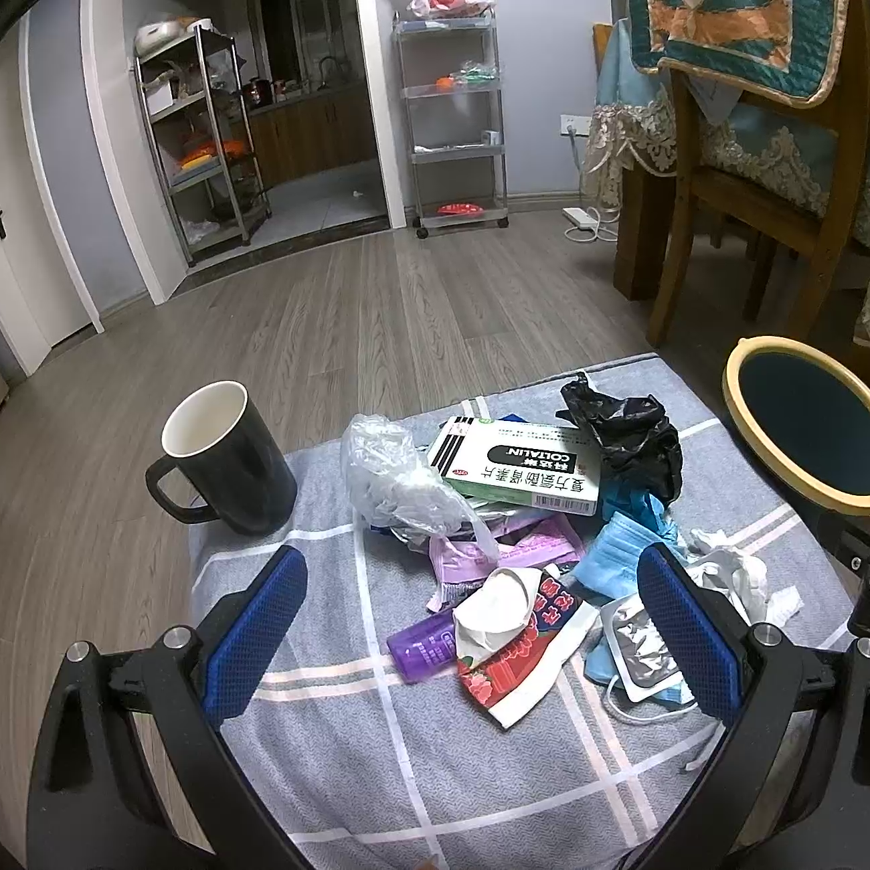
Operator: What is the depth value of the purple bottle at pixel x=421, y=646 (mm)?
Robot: approximately 232 millimetres
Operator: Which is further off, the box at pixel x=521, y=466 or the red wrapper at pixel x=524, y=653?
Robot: the box
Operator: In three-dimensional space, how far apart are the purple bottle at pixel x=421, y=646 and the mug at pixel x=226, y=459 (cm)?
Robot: approximately 18.5 centimetres
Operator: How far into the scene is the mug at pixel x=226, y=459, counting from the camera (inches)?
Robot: approximately 10.1 inches
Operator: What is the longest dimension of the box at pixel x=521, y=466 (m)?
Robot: approximately 0.129 metres
